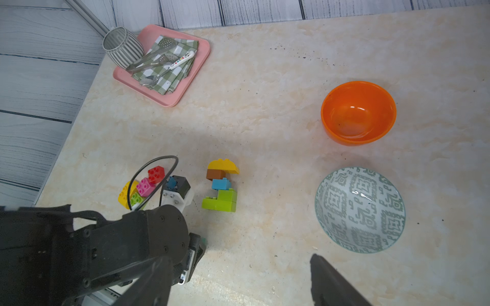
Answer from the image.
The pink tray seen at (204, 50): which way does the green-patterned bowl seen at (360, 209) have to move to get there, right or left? left
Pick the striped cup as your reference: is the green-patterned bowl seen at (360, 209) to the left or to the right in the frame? right
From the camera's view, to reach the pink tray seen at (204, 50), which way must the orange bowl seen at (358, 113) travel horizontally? left
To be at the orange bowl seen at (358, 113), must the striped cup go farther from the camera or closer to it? closer
